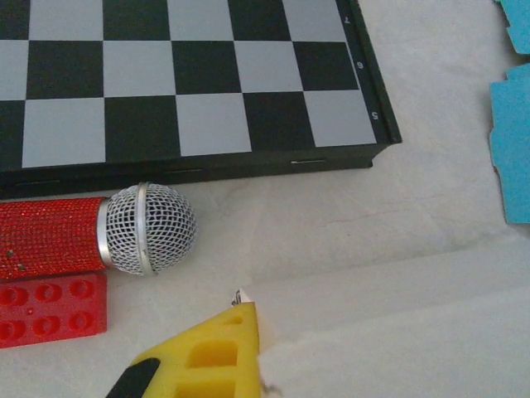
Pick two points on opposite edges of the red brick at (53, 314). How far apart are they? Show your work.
Real size ≈ 3.1 cm
Edge pixels: (49, 278), (56, 340)
Size in pixels = √((56 − 49)² + (340 − 278)²) = 62 px
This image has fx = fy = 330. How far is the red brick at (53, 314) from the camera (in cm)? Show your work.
Depth = focal length × real size / size in pixels = 330 × 3.1 / 62 = 16.5 cm
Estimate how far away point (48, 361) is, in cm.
17.3
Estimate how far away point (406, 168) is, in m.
0.25
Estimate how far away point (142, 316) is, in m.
0.19
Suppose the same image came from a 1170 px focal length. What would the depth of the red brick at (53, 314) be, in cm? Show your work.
Depth = focal length × real size / size in pixels = 1170 × 3.1 / 62 = 58.5 cm
